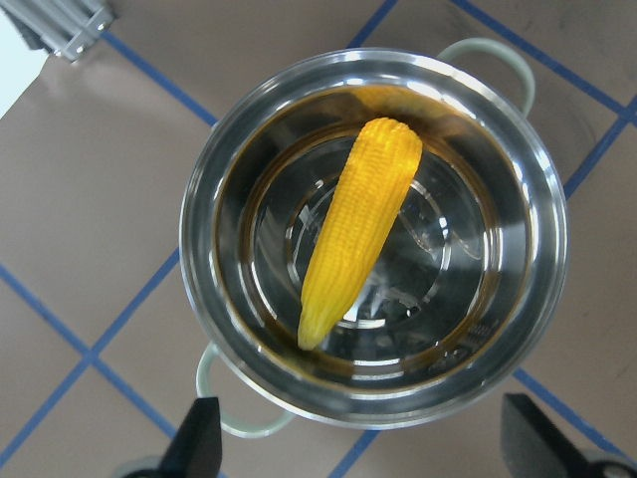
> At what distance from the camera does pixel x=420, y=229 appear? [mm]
About 369mm.
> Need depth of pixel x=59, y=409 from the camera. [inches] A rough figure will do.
16in, roughly.
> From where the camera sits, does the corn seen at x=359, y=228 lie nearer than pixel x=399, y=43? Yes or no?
yes
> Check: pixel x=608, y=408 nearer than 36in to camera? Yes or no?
yes
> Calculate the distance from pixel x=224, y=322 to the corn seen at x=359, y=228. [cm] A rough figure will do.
Around 11cm.
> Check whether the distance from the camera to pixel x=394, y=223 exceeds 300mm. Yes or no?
yes
